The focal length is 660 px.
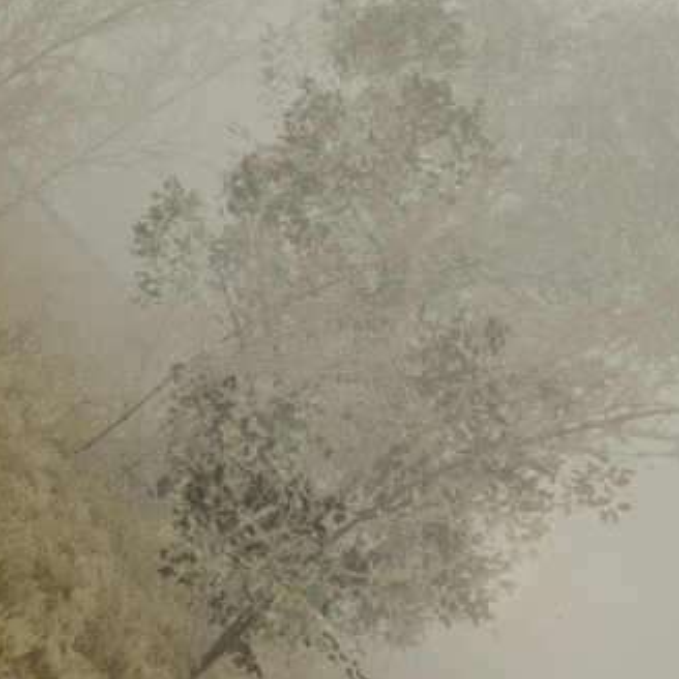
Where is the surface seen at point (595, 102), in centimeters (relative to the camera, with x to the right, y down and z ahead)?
(499, -475, 1339)

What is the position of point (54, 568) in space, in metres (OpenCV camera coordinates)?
(-3.61, 2.85, 8.25)

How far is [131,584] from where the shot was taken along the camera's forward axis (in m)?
10.5

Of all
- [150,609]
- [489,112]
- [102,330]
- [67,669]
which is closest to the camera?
[67,669]

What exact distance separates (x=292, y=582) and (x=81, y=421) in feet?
18.4

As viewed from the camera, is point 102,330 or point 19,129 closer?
point 19,129

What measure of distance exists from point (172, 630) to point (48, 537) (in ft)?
11.1

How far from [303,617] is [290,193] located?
271 inches

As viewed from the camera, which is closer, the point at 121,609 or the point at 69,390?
the point at 121,609

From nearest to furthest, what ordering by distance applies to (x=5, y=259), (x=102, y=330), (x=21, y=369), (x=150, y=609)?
(x=150, y=609)
(x=21, y=369)
(x=5, y=259)
(x=102, y=330)

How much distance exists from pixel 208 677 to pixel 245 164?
840cm

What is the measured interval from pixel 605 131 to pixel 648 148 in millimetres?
1510

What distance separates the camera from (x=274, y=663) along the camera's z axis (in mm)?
15423

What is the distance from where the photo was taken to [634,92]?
1396 centimetres

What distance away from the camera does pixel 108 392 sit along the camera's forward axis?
17.8 meters

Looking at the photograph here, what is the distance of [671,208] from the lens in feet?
40.2

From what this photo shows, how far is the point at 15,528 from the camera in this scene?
7327 millimetres

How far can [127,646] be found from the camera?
8619 mm

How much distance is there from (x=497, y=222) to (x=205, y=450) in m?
7.97

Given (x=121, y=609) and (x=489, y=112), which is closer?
(x=121, y=609)

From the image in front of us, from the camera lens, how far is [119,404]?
1775 cm

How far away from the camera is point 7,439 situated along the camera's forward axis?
31.5 feet

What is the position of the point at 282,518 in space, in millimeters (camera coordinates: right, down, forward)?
(-901, 2605, 9994)
